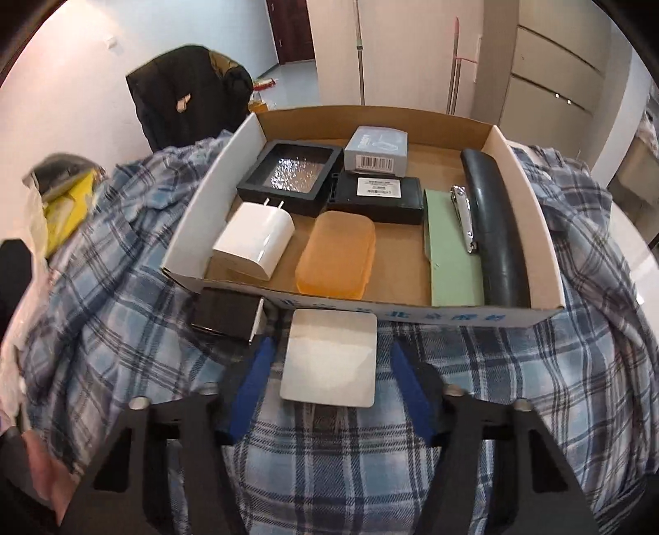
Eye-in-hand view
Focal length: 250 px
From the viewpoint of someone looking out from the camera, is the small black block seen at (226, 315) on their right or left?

Left

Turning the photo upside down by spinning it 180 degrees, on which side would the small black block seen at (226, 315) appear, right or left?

Right

